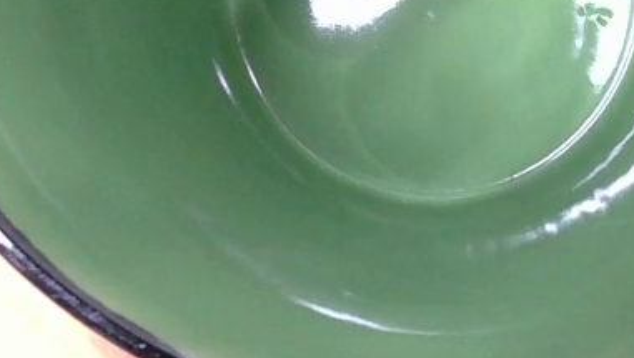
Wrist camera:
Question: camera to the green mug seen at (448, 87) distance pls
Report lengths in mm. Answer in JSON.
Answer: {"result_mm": 157}

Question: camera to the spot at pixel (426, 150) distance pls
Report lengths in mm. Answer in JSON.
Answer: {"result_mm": 158}

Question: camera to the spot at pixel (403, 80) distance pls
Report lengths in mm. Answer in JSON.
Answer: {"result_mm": 159}

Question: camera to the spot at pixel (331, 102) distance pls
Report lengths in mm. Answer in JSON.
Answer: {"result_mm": 160}

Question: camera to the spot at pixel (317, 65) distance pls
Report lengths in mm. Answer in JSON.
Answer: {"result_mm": 159}

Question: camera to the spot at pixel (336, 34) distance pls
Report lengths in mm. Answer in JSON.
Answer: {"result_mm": 159}

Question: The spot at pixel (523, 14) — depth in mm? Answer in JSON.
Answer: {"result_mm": 154}

